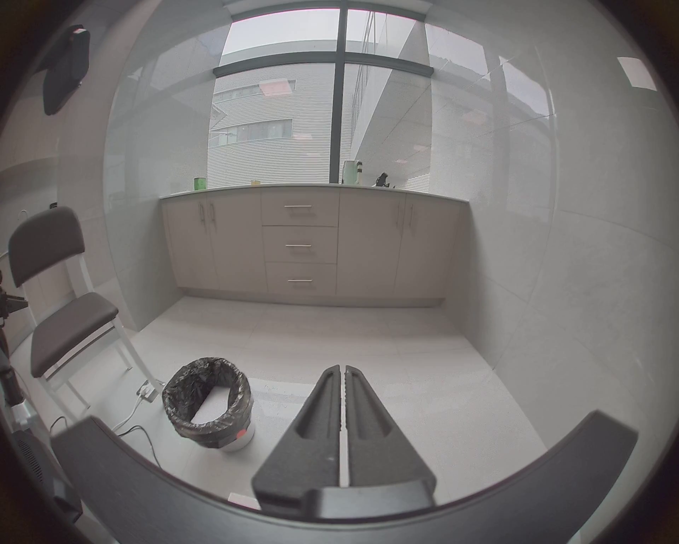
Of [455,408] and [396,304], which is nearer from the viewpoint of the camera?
[455,408]

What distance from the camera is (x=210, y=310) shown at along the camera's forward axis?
3.635ft

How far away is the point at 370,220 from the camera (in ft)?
3.28

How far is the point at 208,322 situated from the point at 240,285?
322mm

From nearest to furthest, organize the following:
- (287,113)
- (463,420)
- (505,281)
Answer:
(463,420)
(505,281)
(287,113)

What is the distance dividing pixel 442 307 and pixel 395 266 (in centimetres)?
53.7

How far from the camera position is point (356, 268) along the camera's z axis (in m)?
1.11

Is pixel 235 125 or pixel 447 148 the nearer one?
pixel 447 148

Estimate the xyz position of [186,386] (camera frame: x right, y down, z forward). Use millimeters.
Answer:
(-437, 326, 377)

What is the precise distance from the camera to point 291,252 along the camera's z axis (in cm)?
106.8

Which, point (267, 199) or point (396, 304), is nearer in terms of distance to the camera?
point (267, 199)

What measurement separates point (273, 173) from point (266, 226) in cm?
70.4

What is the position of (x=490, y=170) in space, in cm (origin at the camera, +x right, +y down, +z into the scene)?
(79.6, -53.8, 70.8)

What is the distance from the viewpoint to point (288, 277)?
1.13 metres

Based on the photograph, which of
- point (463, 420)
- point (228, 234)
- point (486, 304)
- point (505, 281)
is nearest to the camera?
point (463, 420)

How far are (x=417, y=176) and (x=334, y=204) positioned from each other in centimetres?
92.9

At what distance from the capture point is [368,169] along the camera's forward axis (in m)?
1.36

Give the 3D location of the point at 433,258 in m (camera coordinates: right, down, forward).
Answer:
(0.602, -0.095, 1.081)

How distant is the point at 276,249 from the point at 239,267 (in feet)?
0.95

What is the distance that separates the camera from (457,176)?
99.6 centimetres

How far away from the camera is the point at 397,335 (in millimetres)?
1002

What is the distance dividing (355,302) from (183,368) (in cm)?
103.5

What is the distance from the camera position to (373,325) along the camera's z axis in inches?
42.81
